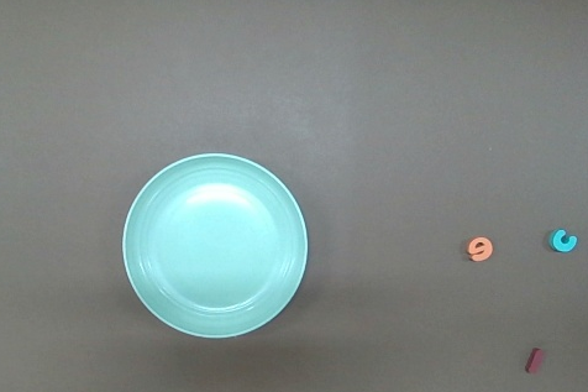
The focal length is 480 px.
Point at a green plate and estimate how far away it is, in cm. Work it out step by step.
Location: (215, 245)
Edge pixels: (215, 153), (215, 338)
Apparent size = 338 − 153 = 185 px
Actual size ≈ 19.8 cm
Distance from the camera = focal length × actual size / apparent size = 480 × 19.8 / 185 = 51.4 cm
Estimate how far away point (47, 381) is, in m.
0.56
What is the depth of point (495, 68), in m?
0.51
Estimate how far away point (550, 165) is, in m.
0.52
